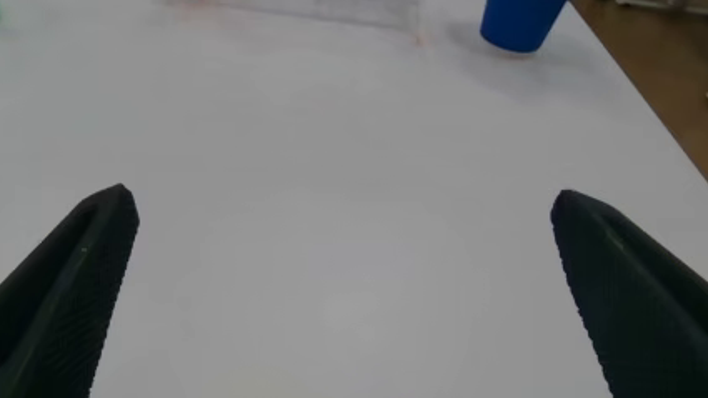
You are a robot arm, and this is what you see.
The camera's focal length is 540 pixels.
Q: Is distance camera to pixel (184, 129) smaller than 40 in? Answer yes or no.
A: Yes
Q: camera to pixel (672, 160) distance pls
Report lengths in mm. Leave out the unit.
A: 437
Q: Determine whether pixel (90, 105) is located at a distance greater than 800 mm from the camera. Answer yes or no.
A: No
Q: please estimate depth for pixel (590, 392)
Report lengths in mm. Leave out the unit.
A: 267
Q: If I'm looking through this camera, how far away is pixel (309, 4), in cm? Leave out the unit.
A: 53.2
